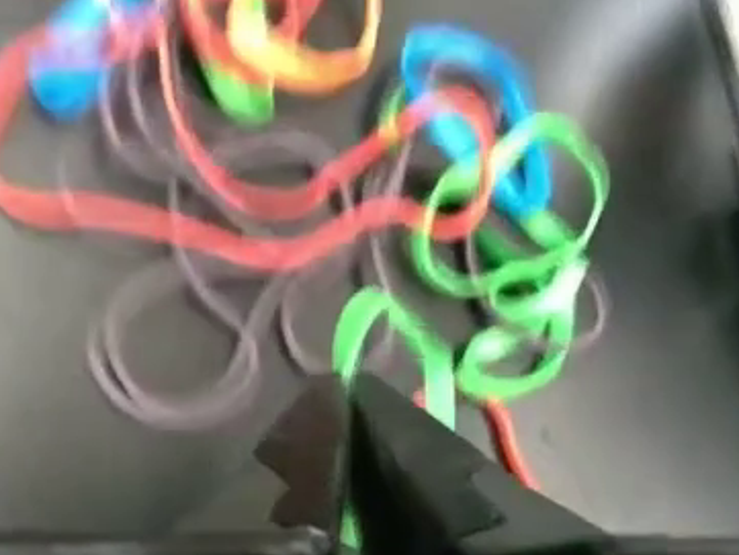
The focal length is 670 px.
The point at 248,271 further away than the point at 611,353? No.
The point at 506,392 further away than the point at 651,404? No.
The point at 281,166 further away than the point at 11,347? Yes.
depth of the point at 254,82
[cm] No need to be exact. 18 centimeters.
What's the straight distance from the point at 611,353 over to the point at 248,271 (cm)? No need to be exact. 12 centimeters.
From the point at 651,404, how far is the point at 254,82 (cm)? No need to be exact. 15 centimeters.
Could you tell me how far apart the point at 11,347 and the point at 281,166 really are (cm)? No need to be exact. 8 centimeters.
